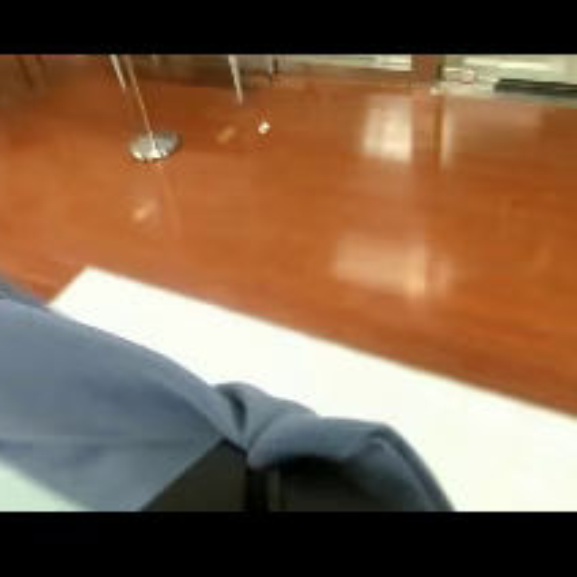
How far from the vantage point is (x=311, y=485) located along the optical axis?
0.469 feet

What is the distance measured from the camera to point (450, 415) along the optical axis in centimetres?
80.2

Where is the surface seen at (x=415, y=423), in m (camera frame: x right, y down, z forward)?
(0.161, 0.172, 0.799)

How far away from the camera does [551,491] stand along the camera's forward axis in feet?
2.354

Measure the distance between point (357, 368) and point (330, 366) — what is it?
1.50 inches

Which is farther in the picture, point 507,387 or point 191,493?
point 507,387

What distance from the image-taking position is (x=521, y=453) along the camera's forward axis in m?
0.754

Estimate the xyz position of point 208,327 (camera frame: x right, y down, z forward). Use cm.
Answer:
(-12.5, 6.1, 96.1)

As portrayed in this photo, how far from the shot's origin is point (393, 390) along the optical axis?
837 mm

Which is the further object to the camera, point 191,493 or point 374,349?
point 374,349

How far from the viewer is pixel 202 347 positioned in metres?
0.935

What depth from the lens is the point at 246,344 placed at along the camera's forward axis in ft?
3.043

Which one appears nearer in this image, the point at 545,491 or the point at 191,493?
the point at 191,493

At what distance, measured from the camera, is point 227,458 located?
15.9cm

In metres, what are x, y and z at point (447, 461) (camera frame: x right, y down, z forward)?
(0.192, 0.209, 0.758)

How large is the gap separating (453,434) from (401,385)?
0.095 meters

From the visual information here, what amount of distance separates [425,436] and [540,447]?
131 mm

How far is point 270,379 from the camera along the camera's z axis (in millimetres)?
875

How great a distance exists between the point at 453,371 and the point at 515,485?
215 mm

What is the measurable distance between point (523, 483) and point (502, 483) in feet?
0.077

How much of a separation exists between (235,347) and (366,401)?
0.216 meters
